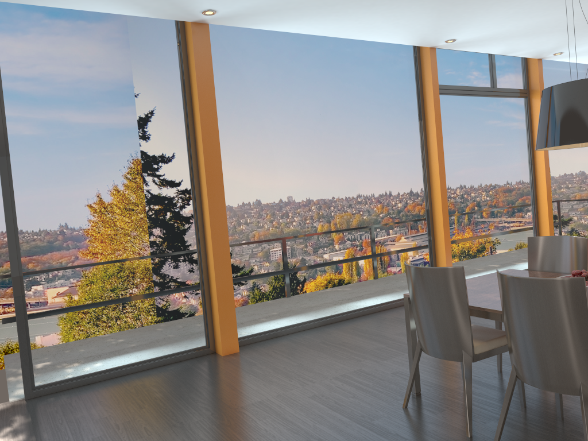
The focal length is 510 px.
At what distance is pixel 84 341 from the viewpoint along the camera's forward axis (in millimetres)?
4388

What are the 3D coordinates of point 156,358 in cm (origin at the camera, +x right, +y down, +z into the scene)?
(-127, 132, 470)

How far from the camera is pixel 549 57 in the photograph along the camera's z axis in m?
7.42

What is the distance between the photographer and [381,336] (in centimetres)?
504

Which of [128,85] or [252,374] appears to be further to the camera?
[128,85]

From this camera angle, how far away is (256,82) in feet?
17.3

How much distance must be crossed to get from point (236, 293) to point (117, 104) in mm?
2123

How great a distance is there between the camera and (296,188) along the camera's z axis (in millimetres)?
5515

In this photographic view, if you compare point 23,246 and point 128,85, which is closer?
point 23,246

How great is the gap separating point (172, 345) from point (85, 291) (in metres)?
0.95

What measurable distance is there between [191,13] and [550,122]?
313cm

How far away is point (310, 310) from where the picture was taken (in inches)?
220

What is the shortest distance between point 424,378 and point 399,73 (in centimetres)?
389

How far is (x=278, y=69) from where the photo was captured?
542cm

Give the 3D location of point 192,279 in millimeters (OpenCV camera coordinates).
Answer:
(-980, 614, 4896)

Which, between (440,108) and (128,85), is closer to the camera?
(128,85)

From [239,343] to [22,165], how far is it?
2565mm

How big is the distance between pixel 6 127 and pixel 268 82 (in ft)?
8.20

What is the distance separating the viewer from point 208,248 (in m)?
4.89

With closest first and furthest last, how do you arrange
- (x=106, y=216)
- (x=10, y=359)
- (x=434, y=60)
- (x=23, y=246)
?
(x=23, y=246), (x=106, y=216), (x=10, y=359), (x=434, y=60)

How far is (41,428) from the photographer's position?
3548mm

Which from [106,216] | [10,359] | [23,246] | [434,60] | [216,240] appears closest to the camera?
[23,246]

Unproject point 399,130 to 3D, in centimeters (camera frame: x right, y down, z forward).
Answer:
(130, -106, 630)
